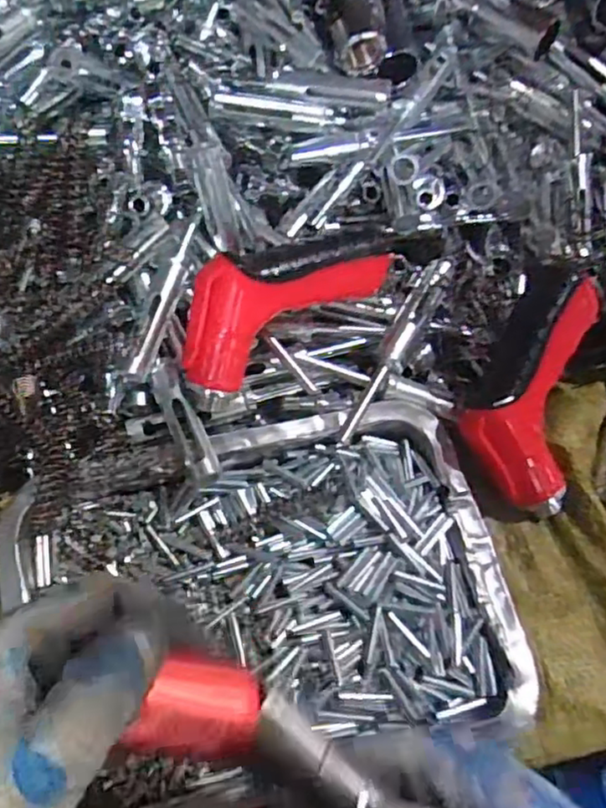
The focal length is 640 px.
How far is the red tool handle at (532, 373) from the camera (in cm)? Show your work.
Opposite edges: (556, 263), (508, 503)
Real size ≈ 13.7 cm
Size in the image = √((556 − 508)² + (503 − 263)²) = 245 px
Depth = focal length × real size / size in the image = 640 × 13.7 / 245 = 35.8 cm
